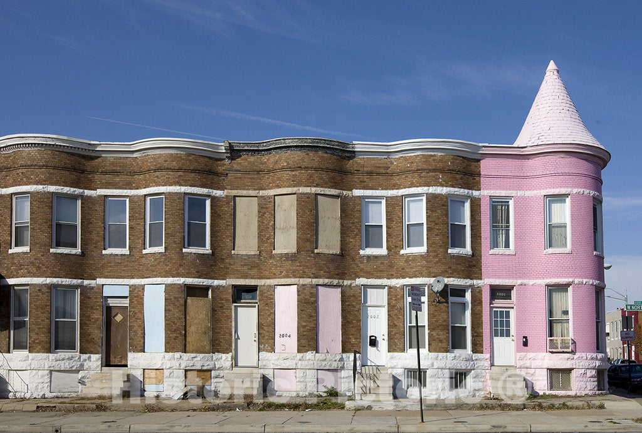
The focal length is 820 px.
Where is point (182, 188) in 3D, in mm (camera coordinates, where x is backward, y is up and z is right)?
(-25703, 873, -4324)

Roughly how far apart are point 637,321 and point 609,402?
57.0 meters

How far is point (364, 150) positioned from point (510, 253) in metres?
5.64

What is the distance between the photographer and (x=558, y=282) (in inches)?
1003

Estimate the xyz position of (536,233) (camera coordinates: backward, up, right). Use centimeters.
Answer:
(-2589, -54, 678)

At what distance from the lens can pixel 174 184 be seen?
2570cm

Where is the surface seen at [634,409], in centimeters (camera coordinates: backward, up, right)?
(-2283, -536, 870)

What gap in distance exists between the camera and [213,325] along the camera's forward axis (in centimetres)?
2552

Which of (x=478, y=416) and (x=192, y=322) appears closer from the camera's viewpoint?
(x=478, y=416)

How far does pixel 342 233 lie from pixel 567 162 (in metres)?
7.41

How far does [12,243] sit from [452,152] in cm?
1415

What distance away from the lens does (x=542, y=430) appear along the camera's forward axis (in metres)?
19.2

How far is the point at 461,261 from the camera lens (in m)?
25.6

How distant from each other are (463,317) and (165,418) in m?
9.70

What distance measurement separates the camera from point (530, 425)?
63.9 feet

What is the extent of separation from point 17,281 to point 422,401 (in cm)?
1291

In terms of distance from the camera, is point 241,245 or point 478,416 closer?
point 478,416

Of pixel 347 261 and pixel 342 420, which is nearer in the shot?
pixel 342 420

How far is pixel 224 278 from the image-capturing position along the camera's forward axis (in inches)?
1016

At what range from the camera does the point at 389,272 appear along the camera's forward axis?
25875mm

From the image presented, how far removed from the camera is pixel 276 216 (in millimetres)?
26000
